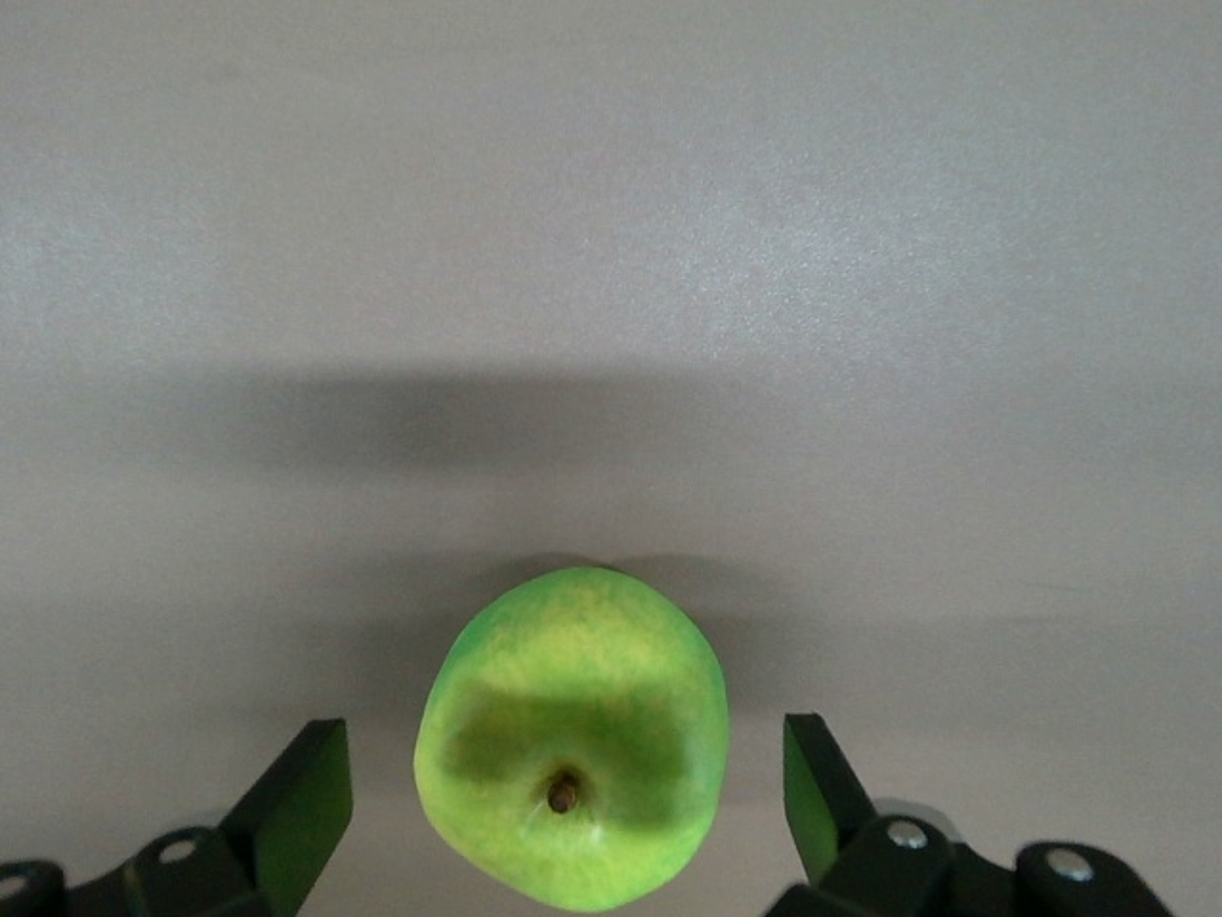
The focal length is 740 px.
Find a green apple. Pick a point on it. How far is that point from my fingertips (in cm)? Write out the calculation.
Where the fingertips would meet: pixel (567, 730), depth: about 16.4 cm
Green apple: pixel (575, 740), depth: about 16.2 cm
Ahead = object depth - fingertip depth = 16.2 - 16.4 = -0.2 cm
Right of the fingertips: about 0.2 cm
Down from the fingertips: about 0.2 cm
Distance = sqrt(ahead^2 + right^2 + down^2) = sqrt((-0.2)^2 + 0.2^2 + 0.2^2) = 0.3 cm
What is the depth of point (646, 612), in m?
0.187
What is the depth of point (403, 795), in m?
0.239
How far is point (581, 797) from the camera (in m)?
0.166
